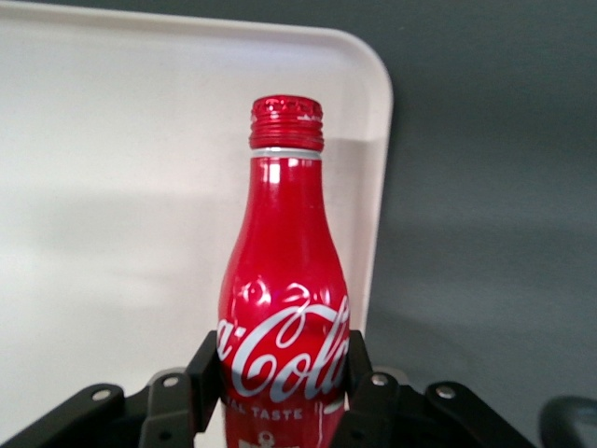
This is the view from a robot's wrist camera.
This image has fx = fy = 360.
Please report the distance between the lens and the spot at pixel (195, 325). Answer in centimetres. Answer in a sentence.
In this image, the depth of the spot at pixel (195, 325) is roughly 20.8 centimetres.
I need the actual distance from the cream tray seen at (113, 187) to the red coke bottle seen at (284, 309), not the on-screen one. Answer in centimetres. Answer in a sentence.
A straight line from the cream tray seen at (113, 187) to the red coke bottle seen at (284, 309) would be 14.5 centimetres long.
Would you say the red coke bottle seen at (284, 309) sits under 7 centimetres away from the camera? (Y/N)
N
